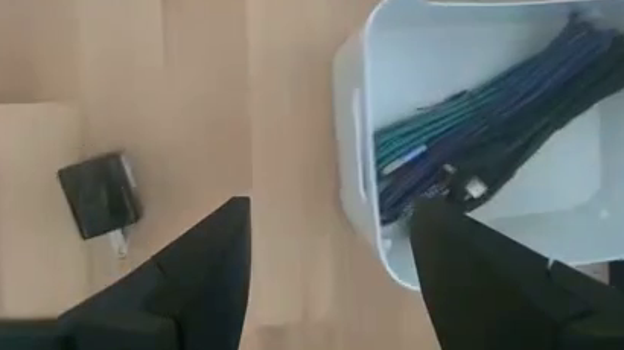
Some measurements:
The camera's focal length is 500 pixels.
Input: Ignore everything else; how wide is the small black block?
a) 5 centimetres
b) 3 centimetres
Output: b) 3 centimetres
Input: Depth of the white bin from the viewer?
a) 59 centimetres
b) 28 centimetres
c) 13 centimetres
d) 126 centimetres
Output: b) 28 centimetres
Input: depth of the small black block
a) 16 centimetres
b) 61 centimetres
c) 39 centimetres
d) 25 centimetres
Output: d) 25 centimetres
